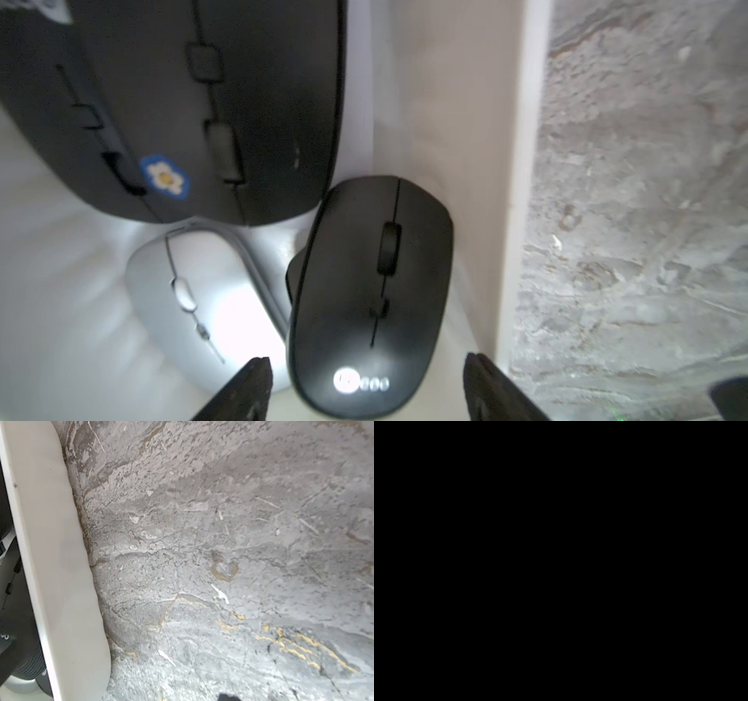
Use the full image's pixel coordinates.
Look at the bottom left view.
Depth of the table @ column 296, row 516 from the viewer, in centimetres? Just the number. 15.7
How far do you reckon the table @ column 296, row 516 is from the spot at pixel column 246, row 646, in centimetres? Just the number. 6.9
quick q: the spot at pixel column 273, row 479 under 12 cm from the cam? nope
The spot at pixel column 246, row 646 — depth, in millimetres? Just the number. 175
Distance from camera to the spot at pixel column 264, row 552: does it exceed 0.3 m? nope
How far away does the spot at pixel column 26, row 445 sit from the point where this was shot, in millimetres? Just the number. 157
